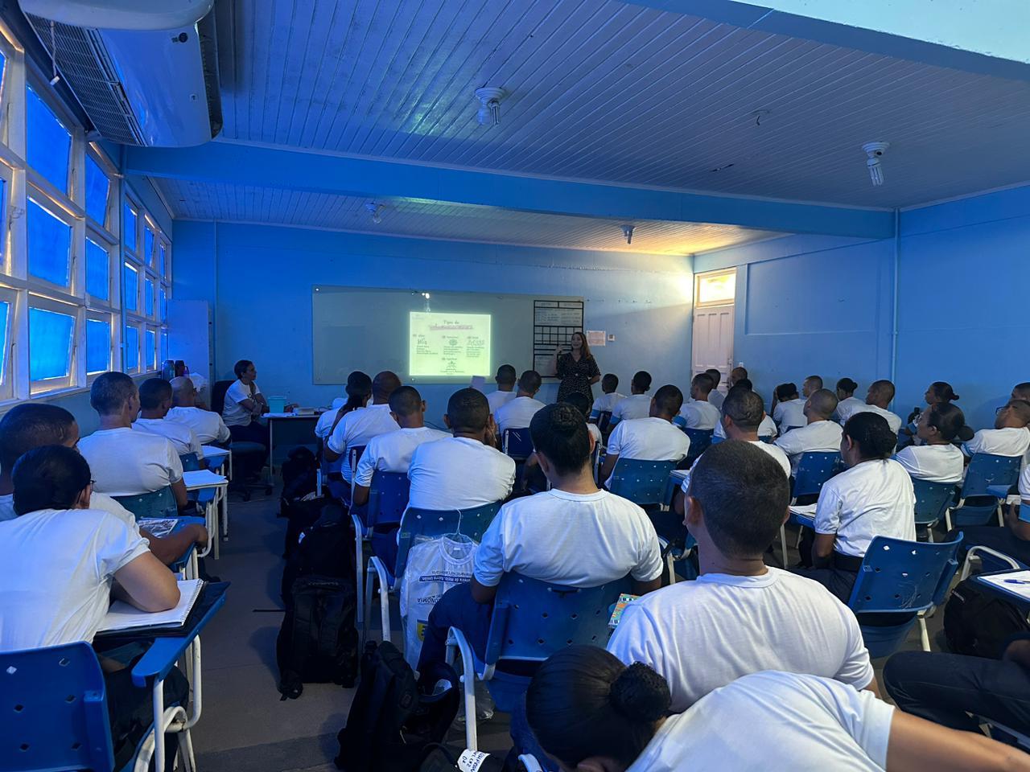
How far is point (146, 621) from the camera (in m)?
1.643
